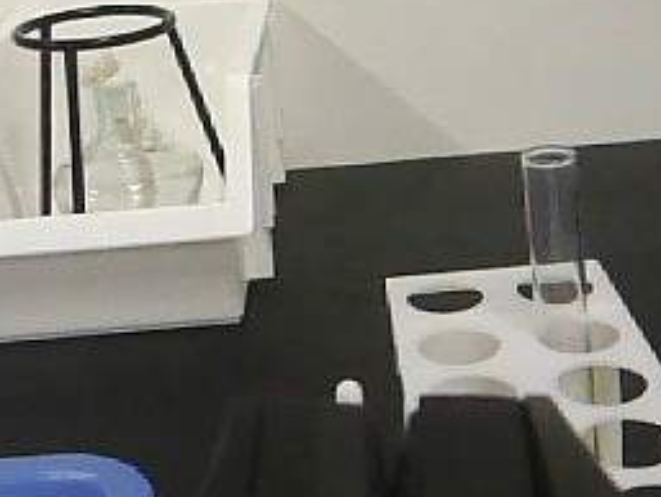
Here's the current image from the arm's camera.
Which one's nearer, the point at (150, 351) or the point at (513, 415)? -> The point at (513, 415).
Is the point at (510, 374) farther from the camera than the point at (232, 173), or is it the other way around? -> The point at (232, 173).
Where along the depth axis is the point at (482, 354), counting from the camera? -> Roughly 36.0 centimeters.
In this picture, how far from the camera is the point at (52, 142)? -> Roughly 64.6 centimeters.
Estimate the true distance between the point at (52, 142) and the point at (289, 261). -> Roughly 13.3 centimeters.
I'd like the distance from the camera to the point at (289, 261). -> Roughly 66.3 centimeters.
